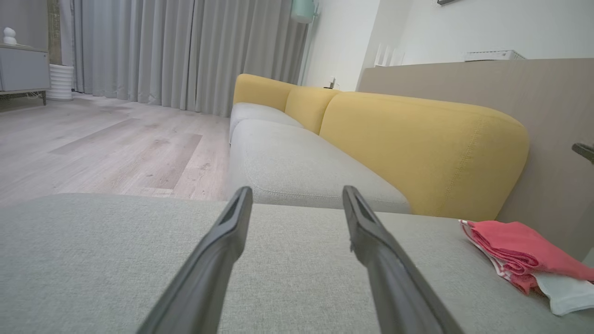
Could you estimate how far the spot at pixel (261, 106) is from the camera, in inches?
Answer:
92.4 inches
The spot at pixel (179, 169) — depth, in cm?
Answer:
136.9 centimetres
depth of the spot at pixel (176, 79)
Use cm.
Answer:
308.6 centimetres
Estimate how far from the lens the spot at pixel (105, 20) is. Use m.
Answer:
2.630 metres
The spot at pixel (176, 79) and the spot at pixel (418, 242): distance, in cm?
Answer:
359.4 centimetres
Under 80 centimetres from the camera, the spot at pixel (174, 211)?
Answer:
Yes
